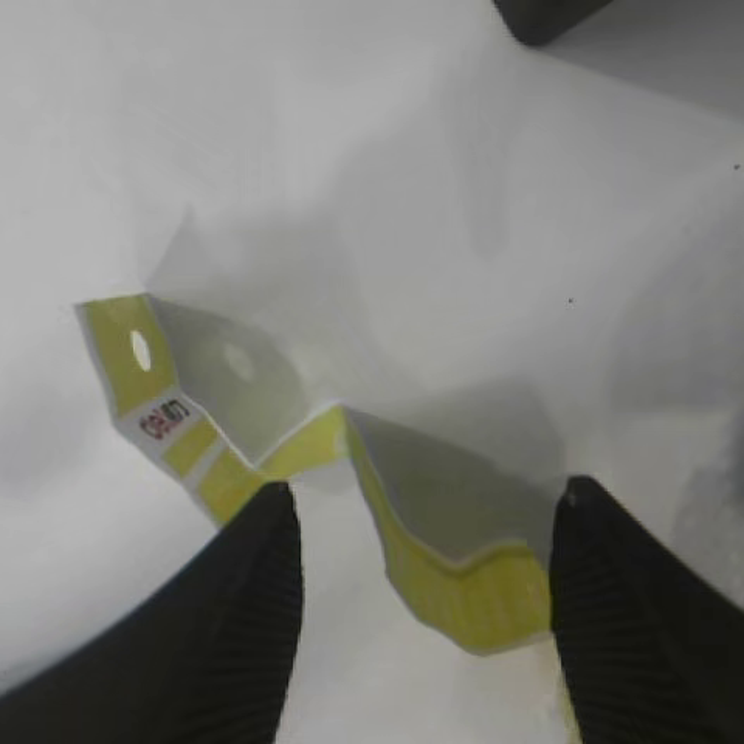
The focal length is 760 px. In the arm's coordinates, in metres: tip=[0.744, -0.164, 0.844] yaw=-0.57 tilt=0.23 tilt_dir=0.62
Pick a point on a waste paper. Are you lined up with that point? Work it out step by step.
Waste paper: at (320, 465)
Where the gripper would land: (400, 414)
Gap right in the picture ≈ -0.018 m
Gap up in the picture ≈ -0.010 m
Picture right, in the arm's axes = (cos(yaw), sin(yaw)) = (cos(-0.57), sin(-0.57)) = (0.842, -0.540)
Picture up, in the arm's axes = (-sin(yaw), cos(yaw)) = (0.540, 0.842)
Move = gap right × picture right + gap up × picture up = -0.018 × (0.842, -0.540) + (-0.010) × (0.540, 0.842) = (-0.021, 0.001) m
Target = tip + move = (0.744, -0.164) + (-0.021, 0.001) = (0.723, -0.163) m
Distance to move = √((-0.021)² + 0.001²) = 0.021 m
Lined up (within 0.02 m)? 0.021 ≥ 0.02, so no
